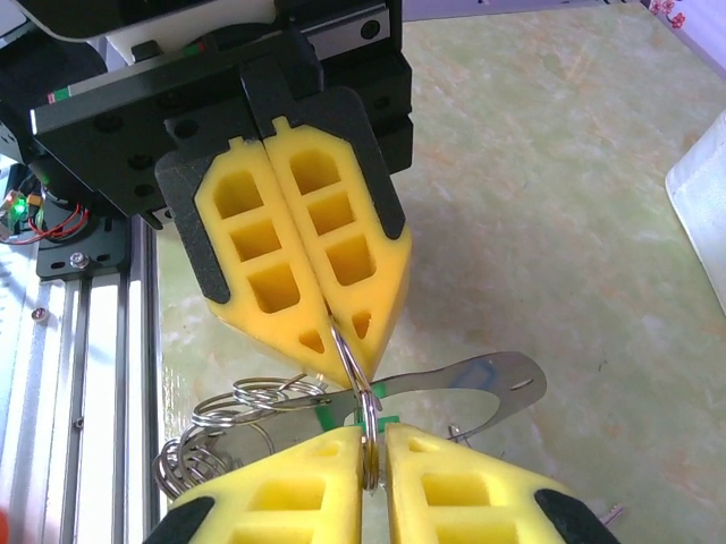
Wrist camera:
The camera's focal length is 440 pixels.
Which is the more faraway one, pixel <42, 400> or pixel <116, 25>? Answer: pixel <42, 400>
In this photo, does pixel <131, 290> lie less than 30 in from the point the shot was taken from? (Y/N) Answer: Y
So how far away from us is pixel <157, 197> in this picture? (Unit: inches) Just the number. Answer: 5.5
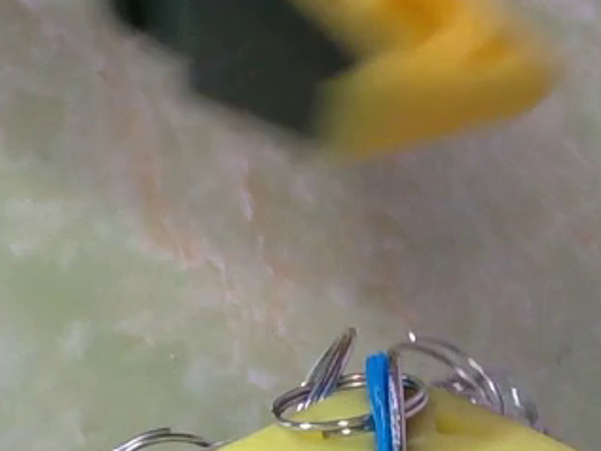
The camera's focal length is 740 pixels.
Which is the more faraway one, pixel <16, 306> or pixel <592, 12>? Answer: pixel <592, 12>
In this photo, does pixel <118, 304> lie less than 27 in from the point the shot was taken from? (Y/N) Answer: Y
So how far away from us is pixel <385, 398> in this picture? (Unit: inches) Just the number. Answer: 3.2
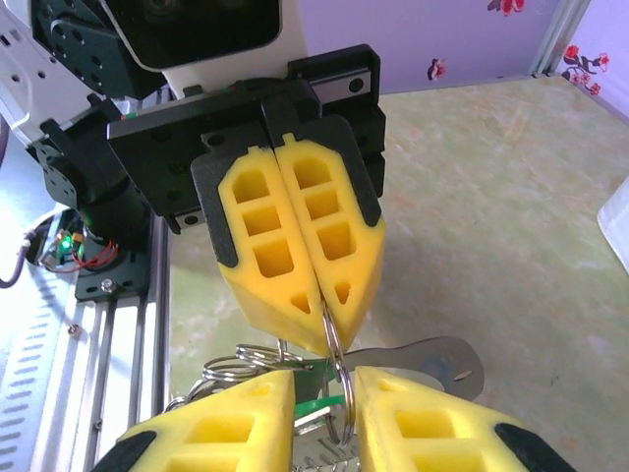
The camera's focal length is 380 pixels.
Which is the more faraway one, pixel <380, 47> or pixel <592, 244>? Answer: pixel <380, 47>
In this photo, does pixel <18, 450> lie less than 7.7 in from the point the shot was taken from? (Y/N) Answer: N
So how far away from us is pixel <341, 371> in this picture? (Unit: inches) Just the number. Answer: 4.1
